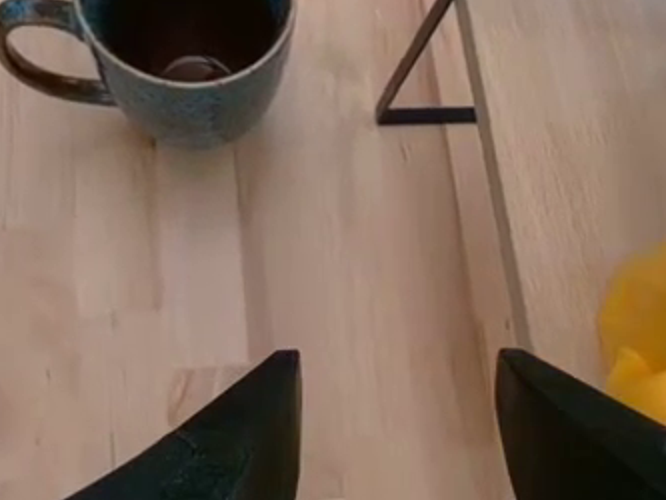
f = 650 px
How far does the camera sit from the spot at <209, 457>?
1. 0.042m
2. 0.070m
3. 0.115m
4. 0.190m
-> 2
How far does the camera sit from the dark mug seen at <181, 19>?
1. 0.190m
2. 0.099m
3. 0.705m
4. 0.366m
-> 4
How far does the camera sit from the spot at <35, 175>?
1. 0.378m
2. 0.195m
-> 1
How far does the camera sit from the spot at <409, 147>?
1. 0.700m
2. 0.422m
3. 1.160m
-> 2
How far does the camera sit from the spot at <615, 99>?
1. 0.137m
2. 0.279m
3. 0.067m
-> 2
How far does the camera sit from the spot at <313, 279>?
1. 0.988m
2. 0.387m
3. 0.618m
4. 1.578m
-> 2
